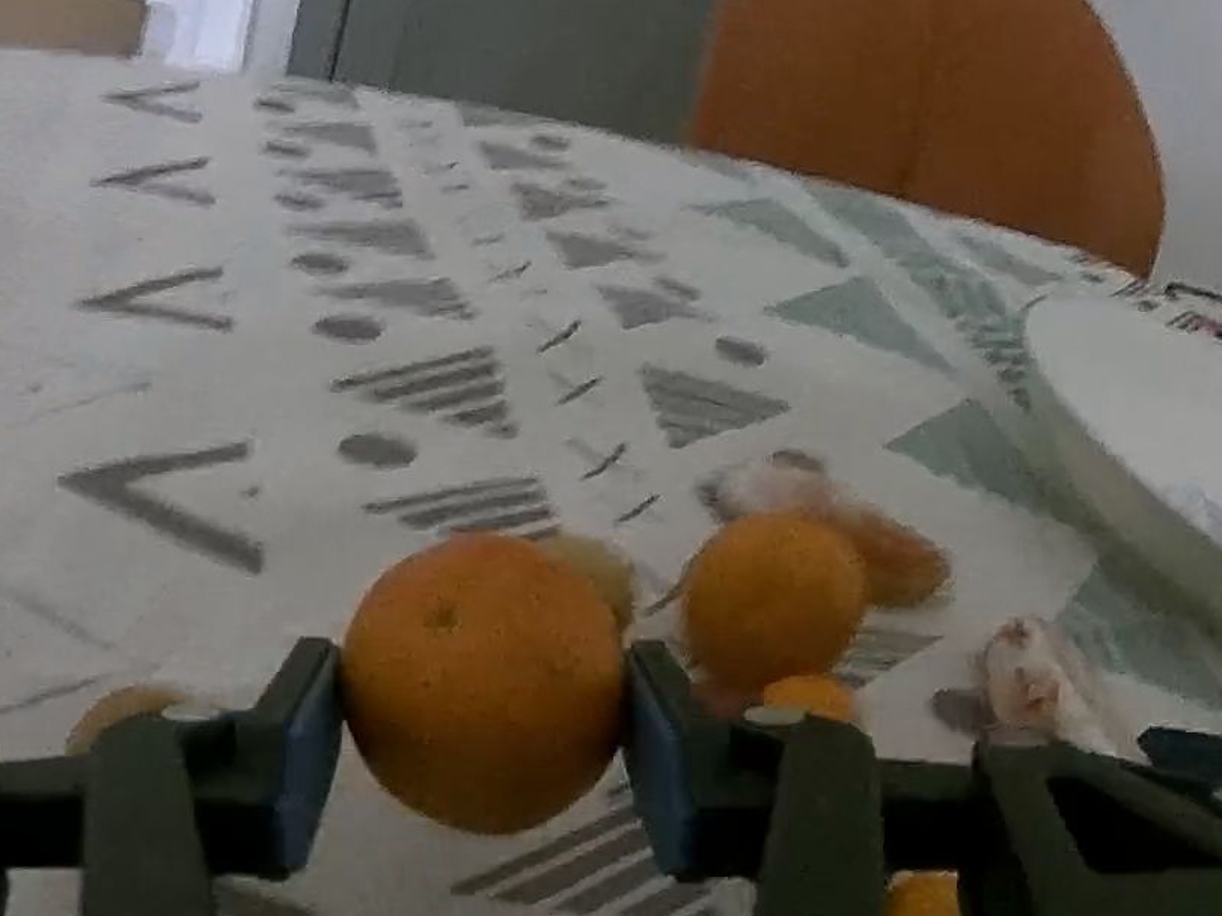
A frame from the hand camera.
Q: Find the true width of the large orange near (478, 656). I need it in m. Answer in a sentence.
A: A grasp on the large orange near (478, 656) requires a jaw opening of about 0.035 m.
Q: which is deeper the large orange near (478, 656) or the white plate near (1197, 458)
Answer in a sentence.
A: From the camera's viewpoint, the farther of the large orange near (478, 656) and the white plate near (1197, 458) is the white plate.
